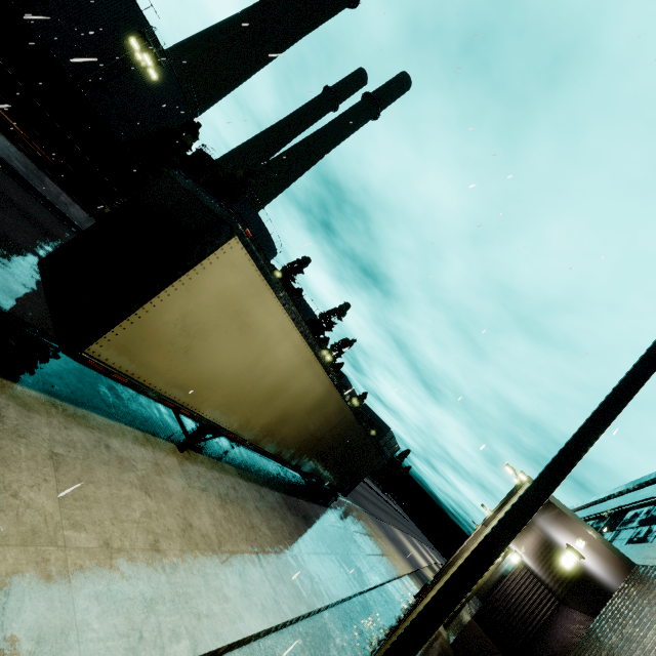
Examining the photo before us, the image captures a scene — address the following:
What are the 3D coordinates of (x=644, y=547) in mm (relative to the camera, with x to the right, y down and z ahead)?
(5927, 4121, 6148)

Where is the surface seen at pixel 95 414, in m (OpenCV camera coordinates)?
(-3.74, 1.39, 5.28)

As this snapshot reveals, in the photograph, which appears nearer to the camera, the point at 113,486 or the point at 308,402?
the point at 113,486

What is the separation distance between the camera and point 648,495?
26.0 ft

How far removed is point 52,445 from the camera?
13.3 ft

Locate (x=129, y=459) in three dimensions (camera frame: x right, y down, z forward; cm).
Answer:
(-312, 207, 515)

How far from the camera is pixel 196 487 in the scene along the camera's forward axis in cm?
629

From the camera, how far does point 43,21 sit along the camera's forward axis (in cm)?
2570

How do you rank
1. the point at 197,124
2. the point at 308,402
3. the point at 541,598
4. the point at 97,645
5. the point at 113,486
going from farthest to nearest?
the point at 197,124 → the point at 541,598 → the point at 308,402 → the point at 113,486 → the point at 97,645

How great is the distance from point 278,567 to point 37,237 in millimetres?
11406

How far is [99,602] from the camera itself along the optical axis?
3.12 m

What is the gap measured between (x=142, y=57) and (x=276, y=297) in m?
28.8

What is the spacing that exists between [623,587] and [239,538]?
22.5ft

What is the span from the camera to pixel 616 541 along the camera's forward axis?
26.2 ft

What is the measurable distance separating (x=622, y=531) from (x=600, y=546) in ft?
9.12

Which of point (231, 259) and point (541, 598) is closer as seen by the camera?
point (231, 259)

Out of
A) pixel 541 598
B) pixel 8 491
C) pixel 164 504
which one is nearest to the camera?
pixel 8 491

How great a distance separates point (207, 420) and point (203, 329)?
226 centimetres

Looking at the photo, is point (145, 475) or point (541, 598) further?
point (541, 598)

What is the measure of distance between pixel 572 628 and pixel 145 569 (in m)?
16.0

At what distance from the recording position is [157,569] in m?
4.00

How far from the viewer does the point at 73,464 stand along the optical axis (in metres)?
4.09

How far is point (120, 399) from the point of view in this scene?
249 inches
